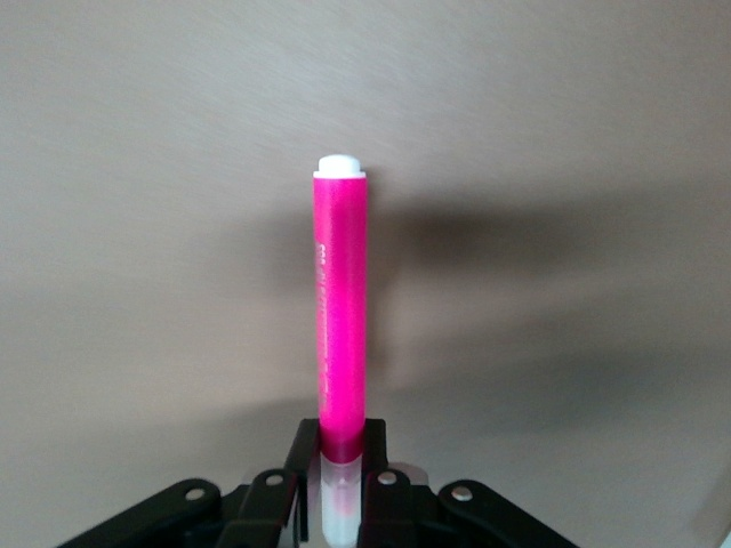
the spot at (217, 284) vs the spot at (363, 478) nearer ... the spot at (363, 478)
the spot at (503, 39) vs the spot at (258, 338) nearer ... the spot at (503, 39)
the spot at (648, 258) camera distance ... 16 cm
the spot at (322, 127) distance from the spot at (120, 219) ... 8 cm
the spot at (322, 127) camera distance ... 15 cm
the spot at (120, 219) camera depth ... 16 cm
